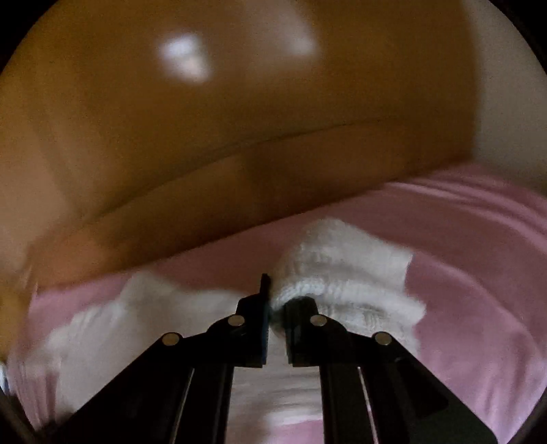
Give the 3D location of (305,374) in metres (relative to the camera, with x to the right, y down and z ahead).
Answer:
(0.030, 0.137, 0.159)

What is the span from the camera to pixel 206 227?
0.338 metres

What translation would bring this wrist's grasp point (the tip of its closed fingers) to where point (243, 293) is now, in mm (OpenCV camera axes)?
(-39, 48, 131)

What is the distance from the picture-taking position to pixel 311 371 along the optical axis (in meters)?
0.161

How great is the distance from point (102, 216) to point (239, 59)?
0.316 meters

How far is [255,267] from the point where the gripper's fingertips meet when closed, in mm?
166

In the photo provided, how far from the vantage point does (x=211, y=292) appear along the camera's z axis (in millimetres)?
266

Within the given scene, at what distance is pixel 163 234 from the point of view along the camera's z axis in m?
0.323

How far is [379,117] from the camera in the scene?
260 mm

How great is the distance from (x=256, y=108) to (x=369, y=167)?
20.7cm

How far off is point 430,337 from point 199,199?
0.345 meters

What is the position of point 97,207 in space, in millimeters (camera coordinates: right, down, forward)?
(-288, -32, 257)

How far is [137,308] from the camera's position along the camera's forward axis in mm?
263

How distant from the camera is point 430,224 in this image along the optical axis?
0.853 ft

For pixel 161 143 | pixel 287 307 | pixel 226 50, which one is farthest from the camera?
pixel 161 143

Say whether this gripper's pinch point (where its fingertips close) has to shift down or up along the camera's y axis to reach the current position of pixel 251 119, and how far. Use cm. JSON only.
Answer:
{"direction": "up", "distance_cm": 17.1}

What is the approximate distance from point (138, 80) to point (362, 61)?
28.6 centimetres

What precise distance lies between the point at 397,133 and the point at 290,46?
217 millimetres

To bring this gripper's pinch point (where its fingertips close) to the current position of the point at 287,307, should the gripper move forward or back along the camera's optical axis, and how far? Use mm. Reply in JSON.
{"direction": "back", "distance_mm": 35}

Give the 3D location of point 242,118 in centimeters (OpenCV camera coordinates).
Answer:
(-3.8, -13.4, 23.5)

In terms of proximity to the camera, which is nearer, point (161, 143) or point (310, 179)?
point (161, 143)

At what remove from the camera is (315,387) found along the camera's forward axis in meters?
0.147

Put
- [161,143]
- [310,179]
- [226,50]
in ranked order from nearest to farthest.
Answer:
[226,50], [161,143], [310,179]

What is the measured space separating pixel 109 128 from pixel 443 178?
0.594 m

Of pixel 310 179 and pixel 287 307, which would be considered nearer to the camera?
pixel 287 307

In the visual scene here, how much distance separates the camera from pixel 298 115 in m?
0.245

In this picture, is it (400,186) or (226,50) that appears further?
(400,186)
